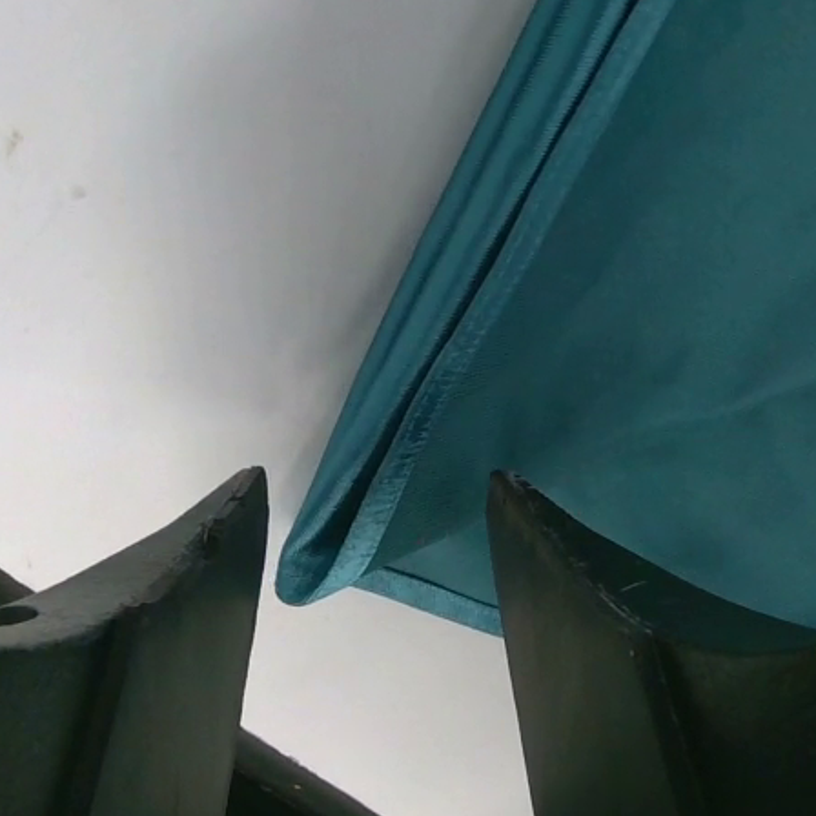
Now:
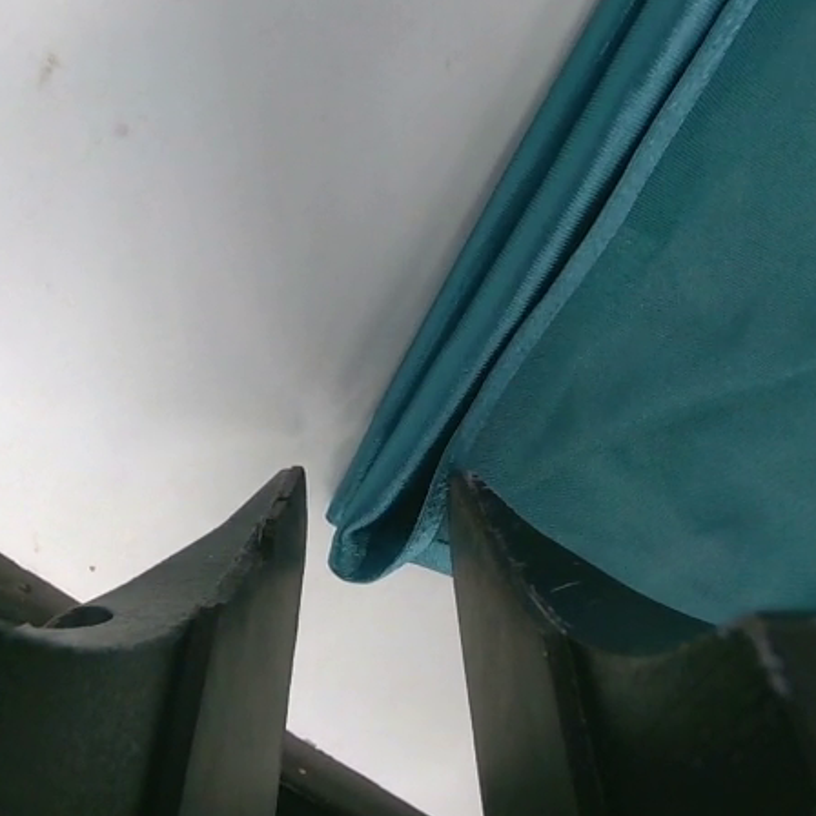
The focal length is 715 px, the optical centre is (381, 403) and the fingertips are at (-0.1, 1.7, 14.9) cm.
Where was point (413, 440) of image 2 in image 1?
[352, 455]
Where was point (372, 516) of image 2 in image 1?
[309, 535]
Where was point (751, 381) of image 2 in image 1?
[696, 415]
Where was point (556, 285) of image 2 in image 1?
[477, 300]
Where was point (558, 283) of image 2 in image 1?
[478, 299]
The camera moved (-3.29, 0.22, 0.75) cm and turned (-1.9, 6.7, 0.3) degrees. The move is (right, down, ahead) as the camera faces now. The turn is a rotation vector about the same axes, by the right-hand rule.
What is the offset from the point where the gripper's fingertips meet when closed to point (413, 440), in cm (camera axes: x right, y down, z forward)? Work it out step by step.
In image 1: (352, 455)
Lens distortion: small
Corrected for the turn = (352, 455) rotated by (1.9, -6.7, -0.3) degrees = (268, 432)
Shift in x = 268 − 413 = -145 px
Pixels from centre = 268 − 381 = -113 px
Depth = (focal length × move right − pixels from centre × move ahead) / shift = (715 × (-3.29) − (-113) × 0.75) / (-145) = (-2352.35 − (-84.75)) / (-145) = -2267.6 / (-145) = 15.6 cm
Right of the camera = (x − centre x) × depth / focal length = (413 − 381) × 15.6 / 715 = 0.7 cm
Down from the camera = (y − centre y) × depth / focal length = (440 − 403) × 15.6 / 715 = 0.8 cm
Offset = (right, down, depth) − fingertips = (0.7, 0.8, 15.6) − (-0.1, 1.7, 14.9) = (0.8, -0.9, 0.7) cm
Between the fingers? maybe
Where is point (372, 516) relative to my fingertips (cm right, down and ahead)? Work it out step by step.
In image 1: (309, 535)
Lens distortion: small
Corrected for the turn = (309, 535) rotated by (1.9, -6.7, -0.3) degrees = (224, 513)
Shift in x = 224 − 372 = -148 px
Pixels from centre = 224 − 381 = -157 px
Depth = (focal length × move right − pixels from centre × move ahead) / shift = (715 × (-3.29) − (-157) × 0.75) / (-148) = (-2352.35 − (-117.75)) / (-148) = -2234.6 / (-148) = 15.1 cm
Right of the camera = (x − centre x) × depth / focal length = (372 − 381) × 15.1 / 715 = -0.2 cm
Down from the camera = (y − centre y) × depth / focal length = (516 − 403) × 15.1 / 715 = 2.4 cm
Offset = (right, down, depth) − fingertips = (-0.2, 2.4, 15.1) − (-0.1, 1.7, 14.9) = (-0.1, 0.7, 0.2) cm
Between the fingers? yes
